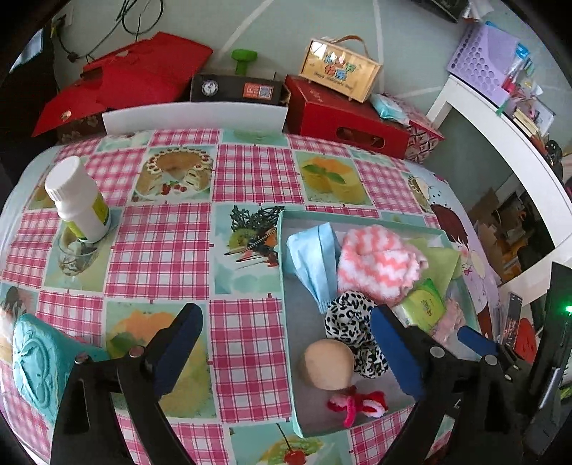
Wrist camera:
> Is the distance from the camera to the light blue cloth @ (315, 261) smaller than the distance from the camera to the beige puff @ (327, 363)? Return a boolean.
false
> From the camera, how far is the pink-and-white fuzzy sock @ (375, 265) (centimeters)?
19.2 centimeters, roughly.
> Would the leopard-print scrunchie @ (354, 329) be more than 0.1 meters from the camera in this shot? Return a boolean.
true
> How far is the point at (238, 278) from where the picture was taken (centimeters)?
The depth is 22.3 centimeters.
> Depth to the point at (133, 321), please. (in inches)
It's about 6.7 inches away.
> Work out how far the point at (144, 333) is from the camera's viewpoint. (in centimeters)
16.9 centimeters or so.
